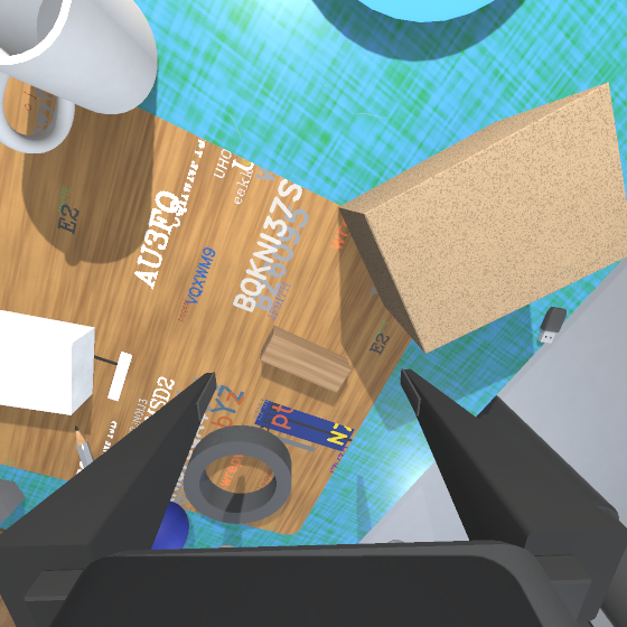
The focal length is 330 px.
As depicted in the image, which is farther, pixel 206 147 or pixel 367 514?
pixel 367 514

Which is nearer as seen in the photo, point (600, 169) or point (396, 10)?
point (600, 169)

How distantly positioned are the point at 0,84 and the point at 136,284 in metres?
0.146

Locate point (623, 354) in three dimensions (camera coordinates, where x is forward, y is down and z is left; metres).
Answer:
(1.260, 0.157, -1.188)

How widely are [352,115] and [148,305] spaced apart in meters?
0.226

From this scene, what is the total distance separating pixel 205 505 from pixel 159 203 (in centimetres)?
29.2

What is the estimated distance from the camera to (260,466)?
35.2cm

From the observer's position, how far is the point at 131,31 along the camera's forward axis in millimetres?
188

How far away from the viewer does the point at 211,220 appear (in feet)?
0.865

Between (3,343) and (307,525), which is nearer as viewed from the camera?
(3,343)

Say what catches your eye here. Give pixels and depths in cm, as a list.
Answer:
- mug (75, 61): 16.1 cm
- block (305, 359): 28.7 cm
- box (496, 218): 18.2 cm
- plug (552, 324): 31.2 cm

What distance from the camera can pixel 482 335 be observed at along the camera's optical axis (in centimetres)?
31.9

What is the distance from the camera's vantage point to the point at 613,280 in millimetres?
1151

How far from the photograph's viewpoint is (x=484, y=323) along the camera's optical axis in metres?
0.203

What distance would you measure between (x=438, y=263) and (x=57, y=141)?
0.820 feet

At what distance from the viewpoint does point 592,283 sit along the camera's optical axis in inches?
12.16

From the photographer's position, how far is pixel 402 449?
36.0 centimetres

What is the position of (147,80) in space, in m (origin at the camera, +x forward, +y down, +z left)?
(0.221, -0.157, 0.112)
